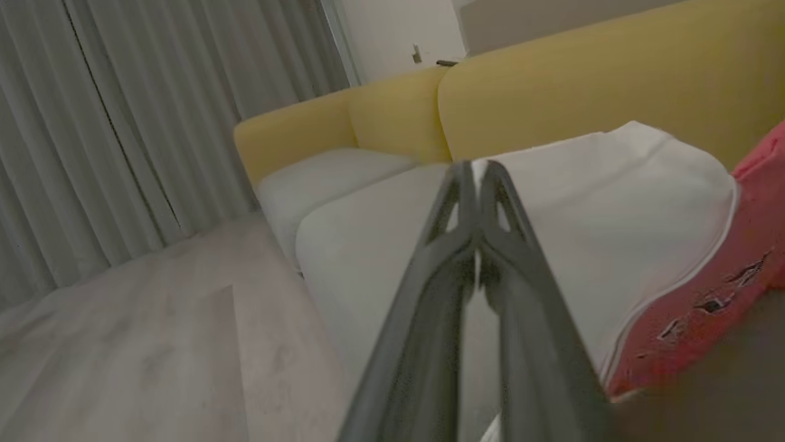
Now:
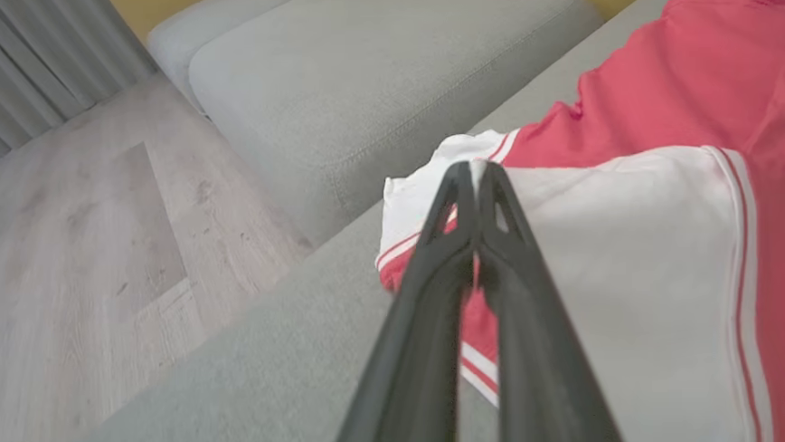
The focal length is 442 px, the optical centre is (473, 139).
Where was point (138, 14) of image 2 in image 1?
[256, 162]
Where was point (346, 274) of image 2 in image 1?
out of view
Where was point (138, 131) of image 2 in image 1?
[229, 272]
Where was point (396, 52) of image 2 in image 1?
hidden
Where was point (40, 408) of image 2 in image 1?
out of view
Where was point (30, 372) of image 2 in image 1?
out of view
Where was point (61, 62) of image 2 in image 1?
[179, 193]
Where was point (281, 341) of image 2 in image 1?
out of view
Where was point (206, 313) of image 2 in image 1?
out of view
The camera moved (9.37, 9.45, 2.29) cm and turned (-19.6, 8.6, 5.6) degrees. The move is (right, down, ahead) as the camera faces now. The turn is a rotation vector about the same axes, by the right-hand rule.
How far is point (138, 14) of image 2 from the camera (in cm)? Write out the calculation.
Same point in image 1: (256, 162)
Lens distortion: too large to triangulate
Estimated depth ≈ 230.0 cm
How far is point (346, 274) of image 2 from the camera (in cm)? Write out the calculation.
Same point in image 1: out of view, so can't triangulate
Estimated depth ≈ 31.4 cm
